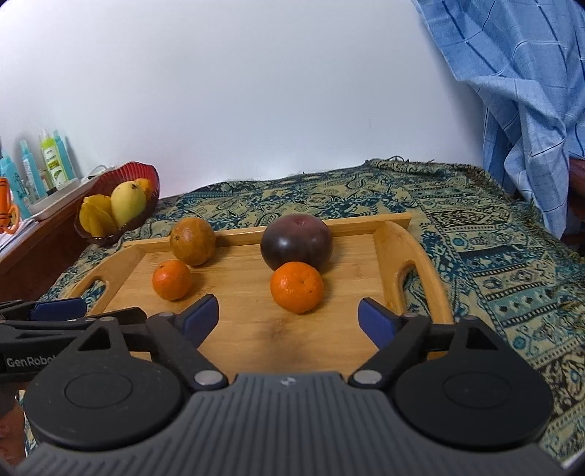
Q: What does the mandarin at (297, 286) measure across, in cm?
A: To fit around the mandarin at (297, 286), the fingers should spread 4.2 cm.
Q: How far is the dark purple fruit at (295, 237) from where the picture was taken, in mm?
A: Seen from the camera, the dark purple fruit at (295, 237) lies at a depth of 231 mm.
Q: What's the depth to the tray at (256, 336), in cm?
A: The tray at (256, 336) has a depth from the camera of 20.1 cm.
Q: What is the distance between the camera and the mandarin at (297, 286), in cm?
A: The distance between the lens and the mandarin at (297, 286) is 19.8 cm.
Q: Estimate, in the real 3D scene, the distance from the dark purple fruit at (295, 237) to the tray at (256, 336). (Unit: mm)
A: The Euclidean distance from the dark purple fruit at (295, 237) to the tray at (256, 336) measures 88 mm.
